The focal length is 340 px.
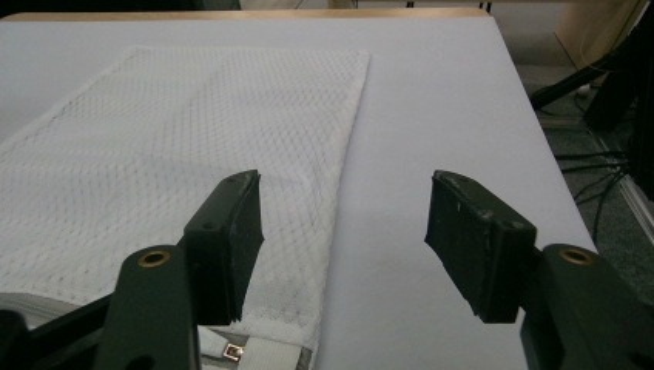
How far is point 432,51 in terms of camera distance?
0.331 meters

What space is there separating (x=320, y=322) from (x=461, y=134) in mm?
165

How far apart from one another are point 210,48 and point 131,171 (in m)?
0.204

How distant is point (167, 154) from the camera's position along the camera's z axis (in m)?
0.253

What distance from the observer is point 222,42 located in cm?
39.5

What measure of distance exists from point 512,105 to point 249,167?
206mm

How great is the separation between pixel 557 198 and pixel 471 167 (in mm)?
51

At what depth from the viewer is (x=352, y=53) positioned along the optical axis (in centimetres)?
34.3

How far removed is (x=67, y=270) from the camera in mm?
187

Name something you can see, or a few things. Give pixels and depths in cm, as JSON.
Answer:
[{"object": "bag", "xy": [192, 145], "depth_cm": 25.9}]

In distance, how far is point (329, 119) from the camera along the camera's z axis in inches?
10.46

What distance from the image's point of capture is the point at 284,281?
17.2cm

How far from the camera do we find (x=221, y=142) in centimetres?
25.8

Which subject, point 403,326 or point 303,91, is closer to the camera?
point 403,326

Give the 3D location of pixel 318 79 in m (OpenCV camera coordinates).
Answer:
(-0.007, -0.098, 0.311)

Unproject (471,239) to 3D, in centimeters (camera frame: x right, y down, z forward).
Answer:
(3.6, 1.4, 8.4)

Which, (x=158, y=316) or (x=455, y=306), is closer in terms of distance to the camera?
(x=158, y=316)

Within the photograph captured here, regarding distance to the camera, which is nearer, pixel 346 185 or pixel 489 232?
pixel 489 232
